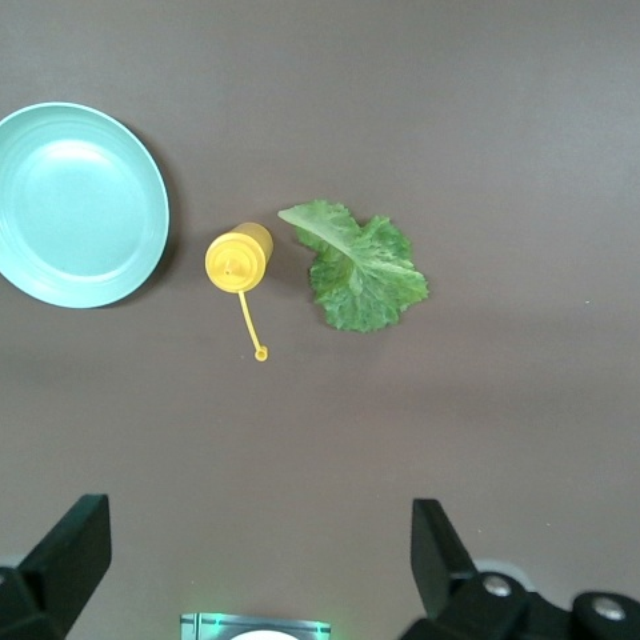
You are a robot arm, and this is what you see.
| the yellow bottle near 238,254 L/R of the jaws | left |
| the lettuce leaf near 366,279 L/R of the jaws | right |
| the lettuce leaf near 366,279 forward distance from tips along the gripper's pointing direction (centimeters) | 37.7 |
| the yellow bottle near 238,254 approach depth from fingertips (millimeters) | 241 |
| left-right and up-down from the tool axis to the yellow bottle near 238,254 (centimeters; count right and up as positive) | (-3.3, 8.4) |
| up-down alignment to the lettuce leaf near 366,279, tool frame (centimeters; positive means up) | 6.1 |
